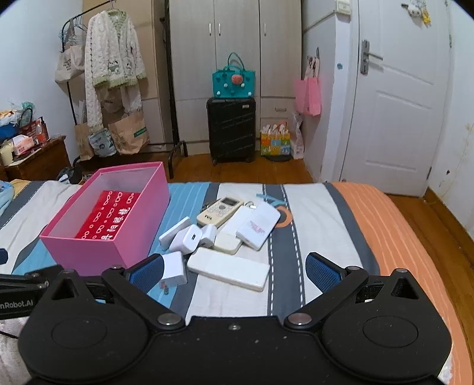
Assuming x increases rightward, does the pink open box at pixel (x=89, y=252) have a smaller x-coordinate than the image's centre pixel?
1) yes
2) no
1)
Which edge of the photo, right or left, is the clothes rack at pixel (x=72, y=102) nearer to?
1) left
2) right
1)
